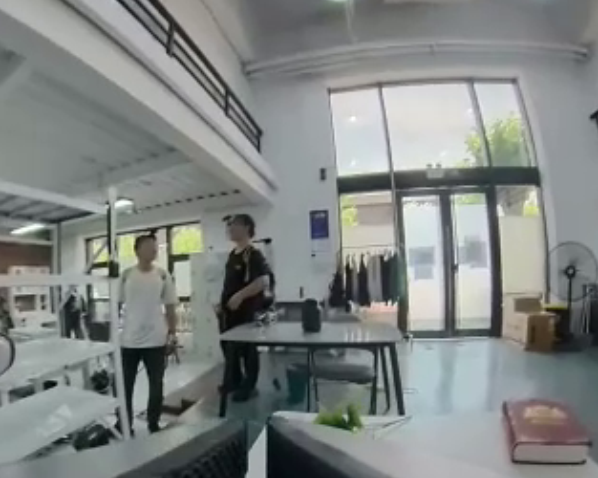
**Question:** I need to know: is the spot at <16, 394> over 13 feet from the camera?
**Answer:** No.

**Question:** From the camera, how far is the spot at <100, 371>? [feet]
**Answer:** About 10 feet.

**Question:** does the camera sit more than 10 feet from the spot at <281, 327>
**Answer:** No.

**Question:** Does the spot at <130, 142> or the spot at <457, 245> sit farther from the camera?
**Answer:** The spot at <457, 245>.

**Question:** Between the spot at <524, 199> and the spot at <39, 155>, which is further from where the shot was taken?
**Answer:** The spot at <524, 199>.

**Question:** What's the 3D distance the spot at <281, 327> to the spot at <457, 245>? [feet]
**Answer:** About 12 feet.

